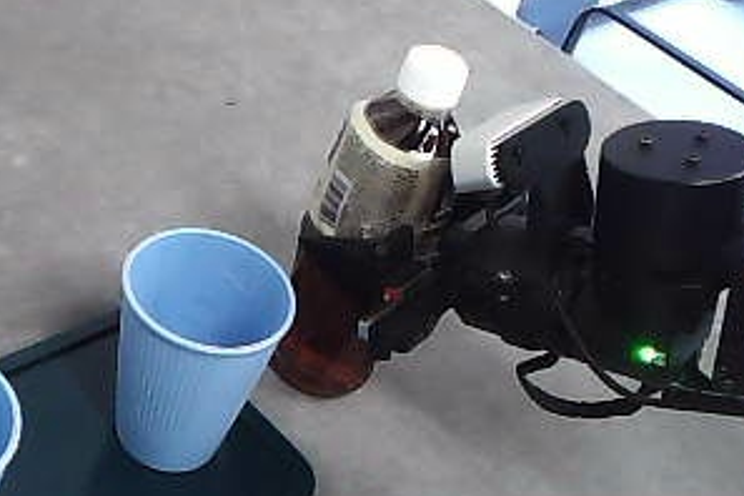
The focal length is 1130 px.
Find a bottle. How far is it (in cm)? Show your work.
Pixel: (384, 181)
Endpoints: (311, 197), (433, 241)
Apparent size = √((433 - 311)² + (241 - 197)²) = 130 px
Actual size ≈ 6.5 cm
Depth = focal length · actual size / apparent size = 1130 · 6.5 / 130 = 56.5 cm
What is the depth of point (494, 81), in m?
1.001
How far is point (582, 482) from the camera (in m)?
0.676
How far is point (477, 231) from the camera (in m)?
0.529
